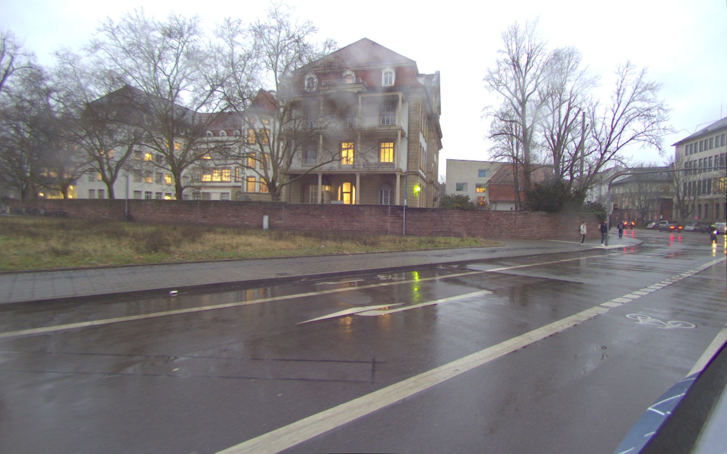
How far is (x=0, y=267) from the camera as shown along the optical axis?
8.37 m

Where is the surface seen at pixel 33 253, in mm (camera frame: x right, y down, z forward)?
(-8587, 791, 9919)

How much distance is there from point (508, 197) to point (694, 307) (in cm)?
6297

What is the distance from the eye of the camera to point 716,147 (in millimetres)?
74291

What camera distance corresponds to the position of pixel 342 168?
41.1 m

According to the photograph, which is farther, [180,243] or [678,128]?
[678,128]

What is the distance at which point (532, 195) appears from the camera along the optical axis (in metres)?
32.9

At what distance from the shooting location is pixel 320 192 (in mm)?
42095

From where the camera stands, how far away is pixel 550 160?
3364cm

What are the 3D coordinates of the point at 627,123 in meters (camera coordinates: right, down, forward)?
(22.37, -7.95, 31.32)

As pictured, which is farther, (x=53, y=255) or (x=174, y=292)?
(x=53, y=255)

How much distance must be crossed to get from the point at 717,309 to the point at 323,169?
122 feet

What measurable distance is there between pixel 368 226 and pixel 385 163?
45.4ft

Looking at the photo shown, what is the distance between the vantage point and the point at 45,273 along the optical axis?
836 centimetres

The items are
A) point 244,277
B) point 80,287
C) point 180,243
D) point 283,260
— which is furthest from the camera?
point 180,243

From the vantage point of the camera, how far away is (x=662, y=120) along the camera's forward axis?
3198cm

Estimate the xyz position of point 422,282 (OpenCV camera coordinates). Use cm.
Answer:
(159, 145, 942)

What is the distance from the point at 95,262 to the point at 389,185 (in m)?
35.7

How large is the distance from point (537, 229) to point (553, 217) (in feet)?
6.81

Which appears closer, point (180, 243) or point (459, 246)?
point (180, 243)

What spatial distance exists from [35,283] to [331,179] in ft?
125

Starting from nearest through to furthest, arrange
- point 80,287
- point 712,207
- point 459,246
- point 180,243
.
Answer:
point 80,287 → point 180,243 → point 459,246 → point 712,207

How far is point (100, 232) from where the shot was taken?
586 inches
